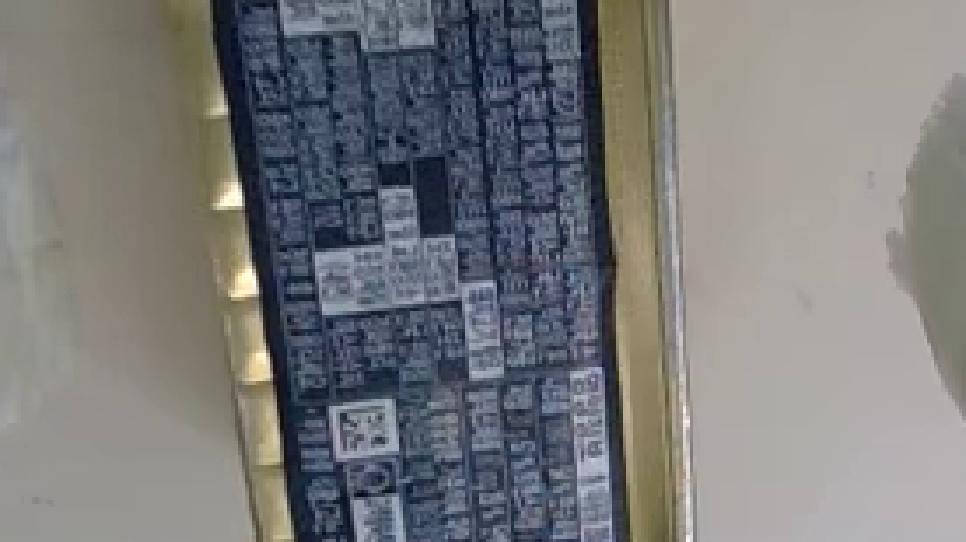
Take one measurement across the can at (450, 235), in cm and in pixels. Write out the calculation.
Actual size ≈ 4.7 cm
Endpoints: (216, 264), (678, 207)
Size in pixels = √((678 − 216)² + (264 − 207)²) = 466 px
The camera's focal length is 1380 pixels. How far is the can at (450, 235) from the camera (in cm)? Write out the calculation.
Depth = focal length × actual size ÷ size in pixels = 1380 × 4.7 ÷ 466 = 13.9 cm
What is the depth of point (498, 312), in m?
0.141
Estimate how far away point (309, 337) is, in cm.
13.8
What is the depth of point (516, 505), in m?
0.149
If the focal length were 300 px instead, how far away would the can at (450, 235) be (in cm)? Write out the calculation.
Depth = focal length × actual size ÷ size in pixels = 300 × 4.7 ÷ 466 = 3.0 cm
